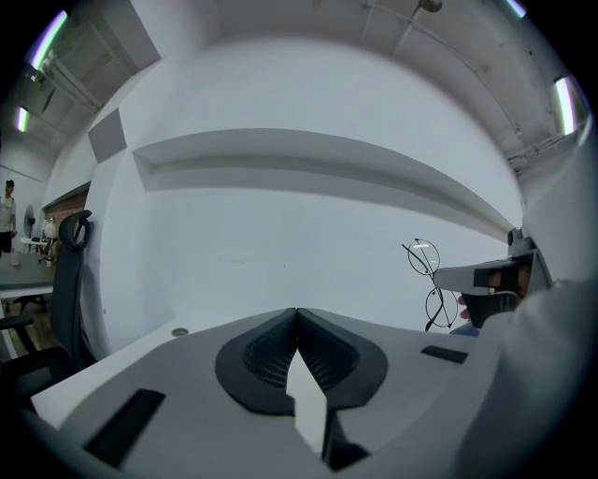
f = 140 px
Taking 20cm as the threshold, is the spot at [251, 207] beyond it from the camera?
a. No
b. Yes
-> b. Yes
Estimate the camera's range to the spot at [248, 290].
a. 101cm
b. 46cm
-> b. 46cm
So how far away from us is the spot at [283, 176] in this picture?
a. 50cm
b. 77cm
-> a. 50cm
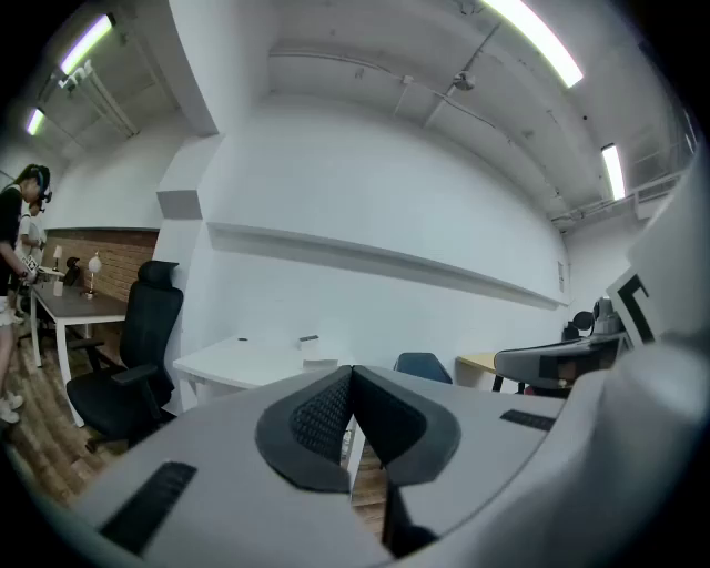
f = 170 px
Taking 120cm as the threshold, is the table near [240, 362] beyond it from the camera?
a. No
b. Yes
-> a. No
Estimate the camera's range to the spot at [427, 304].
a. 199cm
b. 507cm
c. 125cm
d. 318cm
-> c. 125cm
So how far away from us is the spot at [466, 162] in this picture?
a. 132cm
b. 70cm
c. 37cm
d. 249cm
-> a. 132cm
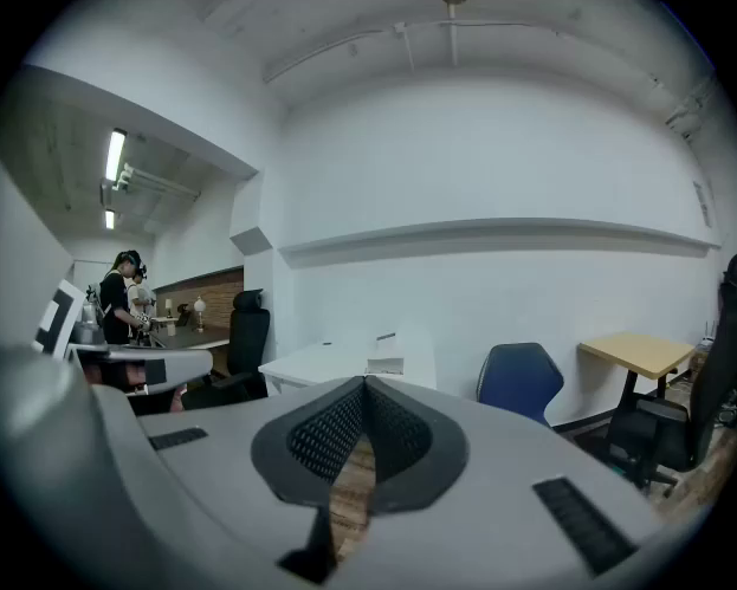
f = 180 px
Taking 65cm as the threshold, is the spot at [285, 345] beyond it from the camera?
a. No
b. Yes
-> b. Yes
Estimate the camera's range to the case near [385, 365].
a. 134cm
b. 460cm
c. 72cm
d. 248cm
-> c. 72cm
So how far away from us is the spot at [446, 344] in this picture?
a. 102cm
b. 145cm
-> a. 102cm
